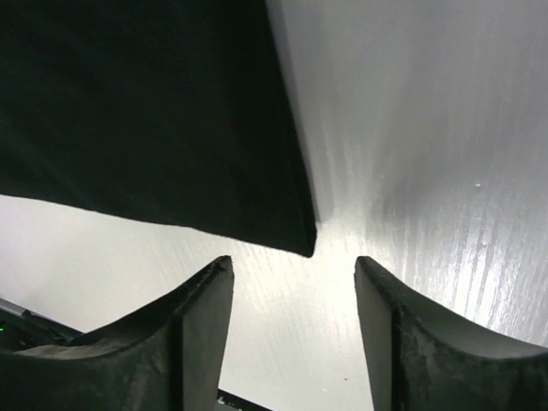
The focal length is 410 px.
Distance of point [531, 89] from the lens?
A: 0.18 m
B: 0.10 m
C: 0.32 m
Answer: B
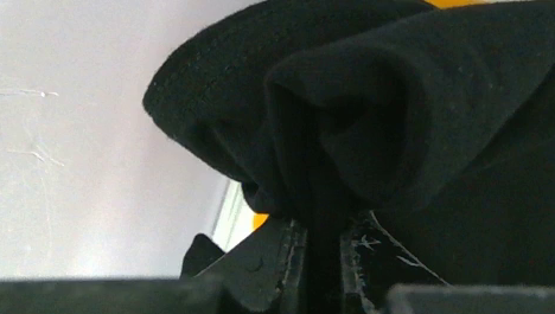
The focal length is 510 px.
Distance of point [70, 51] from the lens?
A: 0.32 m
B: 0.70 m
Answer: A
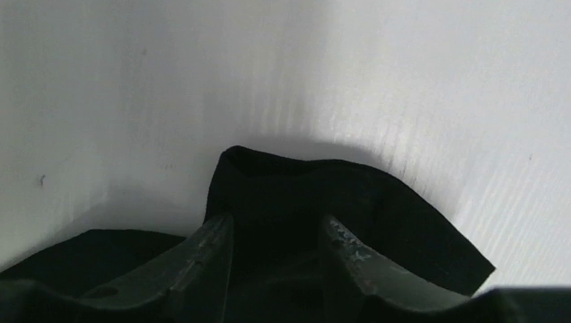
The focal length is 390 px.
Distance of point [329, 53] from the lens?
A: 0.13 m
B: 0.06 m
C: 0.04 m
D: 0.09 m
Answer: A
